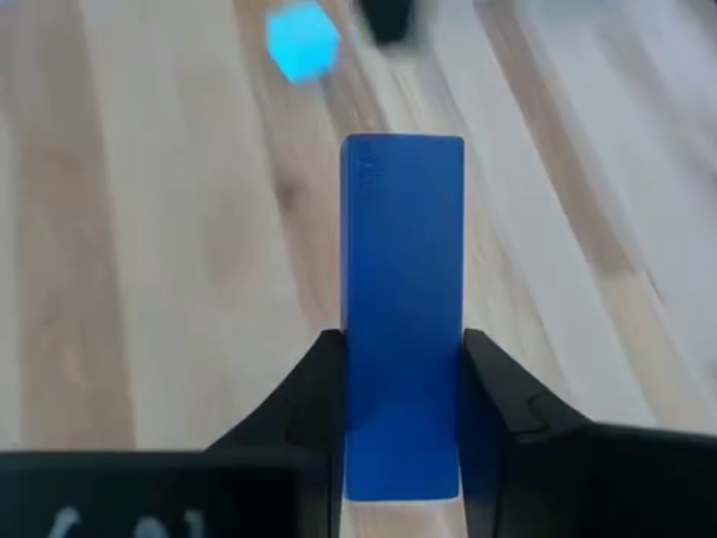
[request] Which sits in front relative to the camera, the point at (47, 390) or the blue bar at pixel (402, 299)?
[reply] blue bar at pixel (402, 299)
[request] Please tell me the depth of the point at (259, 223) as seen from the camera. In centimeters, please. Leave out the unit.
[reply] 26.9
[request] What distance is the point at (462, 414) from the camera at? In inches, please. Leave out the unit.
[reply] 3.0
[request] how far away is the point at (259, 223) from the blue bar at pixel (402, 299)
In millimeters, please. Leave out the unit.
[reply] 185
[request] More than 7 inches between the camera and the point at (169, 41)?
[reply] yes
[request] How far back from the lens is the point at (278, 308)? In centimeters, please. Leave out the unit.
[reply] 25.4
